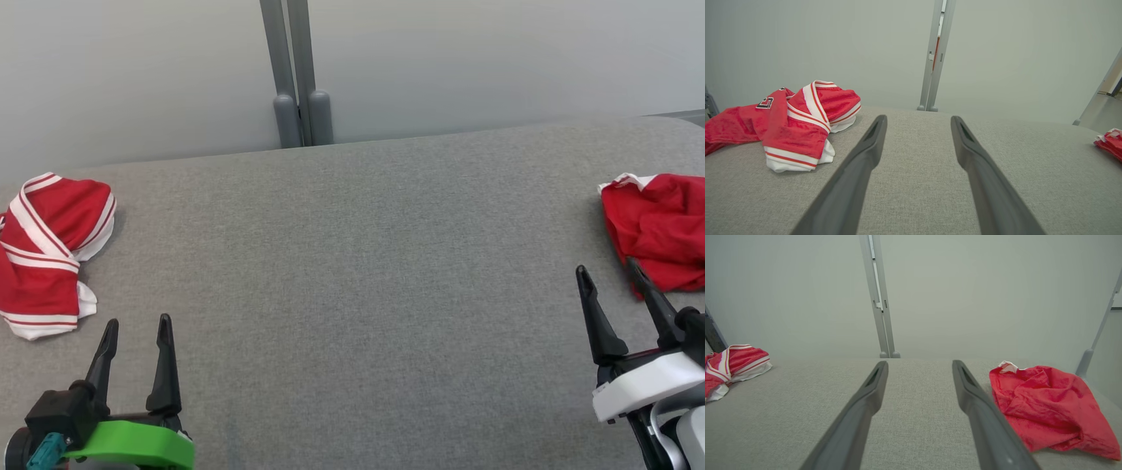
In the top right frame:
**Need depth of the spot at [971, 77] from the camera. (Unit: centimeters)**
76.9 centimeters

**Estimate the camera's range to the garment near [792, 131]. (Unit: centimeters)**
23.2 centimeters

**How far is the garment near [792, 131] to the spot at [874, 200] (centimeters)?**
15.8 centimeters

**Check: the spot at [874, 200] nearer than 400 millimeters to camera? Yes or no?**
yes

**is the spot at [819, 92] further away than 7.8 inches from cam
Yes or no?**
yes

